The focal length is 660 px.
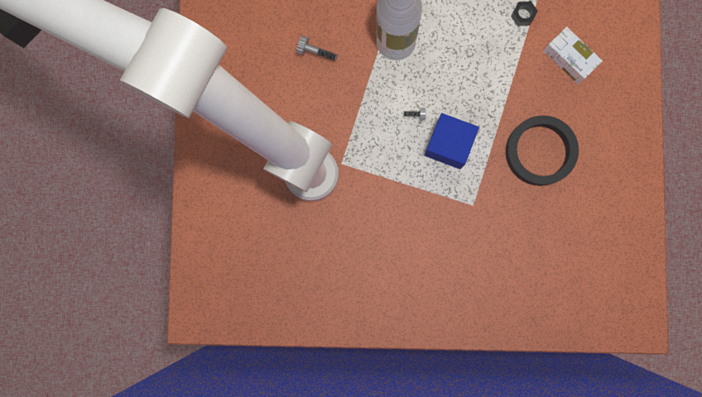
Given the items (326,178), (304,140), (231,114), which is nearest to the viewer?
(231,114)

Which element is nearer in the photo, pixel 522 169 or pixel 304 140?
pixel 304 140

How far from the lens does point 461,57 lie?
99.9cm

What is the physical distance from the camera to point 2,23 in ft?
2.653

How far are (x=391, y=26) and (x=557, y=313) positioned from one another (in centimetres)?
47.3

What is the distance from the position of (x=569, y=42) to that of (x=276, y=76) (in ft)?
1.424

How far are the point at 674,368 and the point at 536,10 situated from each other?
1.155 metres

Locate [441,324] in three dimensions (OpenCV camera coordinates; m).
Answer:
(0.132, 0.184, 0.968)

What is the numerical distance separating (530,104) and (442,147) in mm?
166

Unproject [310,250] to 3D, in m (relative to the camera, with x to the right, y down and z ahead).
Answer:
(-0.061, 0.077, 0.985)

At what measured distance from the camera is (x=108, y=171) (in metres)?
1.800

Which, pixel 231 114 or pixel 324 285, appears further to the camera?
pixel 324 285

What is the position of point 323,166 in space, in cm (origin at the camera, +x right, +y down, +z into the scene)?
(-3.7, -4.3, 89.6)

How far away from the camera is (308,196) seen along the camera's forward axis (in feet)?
3.136

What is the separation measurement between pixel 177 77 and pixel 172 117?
1.350 metres

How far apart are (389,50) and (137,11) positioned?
3.697 feet

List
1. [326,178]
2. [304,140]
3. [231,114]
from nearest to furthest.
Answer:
[231,114]
[304,140]
[326,178]

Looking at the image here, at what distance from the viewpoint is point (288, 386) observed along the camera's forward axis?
0.879 m

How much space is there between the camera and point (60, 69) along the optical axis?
1829 mm

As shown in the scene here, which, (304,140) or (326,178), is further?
(326,178)

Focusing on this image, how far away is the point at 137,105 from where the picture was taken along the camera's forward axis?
1.812 meters

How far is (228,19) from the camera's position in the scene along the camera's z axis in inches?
40.09

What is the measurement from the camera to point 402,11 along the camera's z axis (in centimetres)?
83.2
